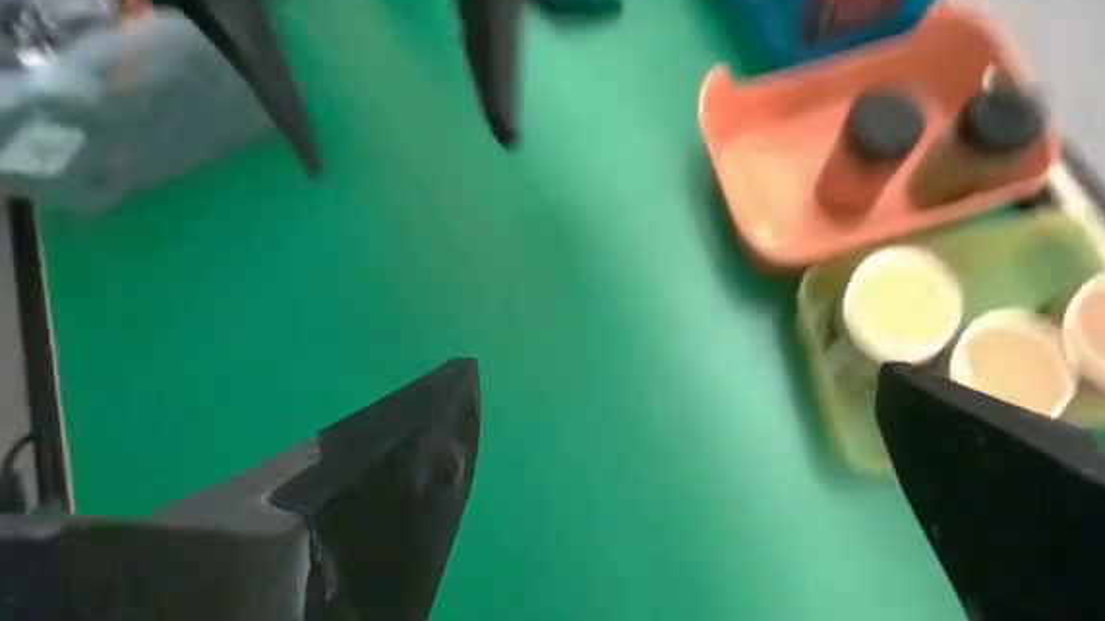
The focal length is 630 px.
Can you tell me if the spice jar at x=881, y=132 is narrow enough for a gripper that opens to 2cm? Answer yes or no.
=> No
What camera-frame translation would place the spice jar at x=881, y=132 exactly where the orange tray at x=769, y=118 is (left/right, up/down, forward/back)? (Unit: centimetres)
=> 4.2 left, then 3.5 up, then 10.9 forward
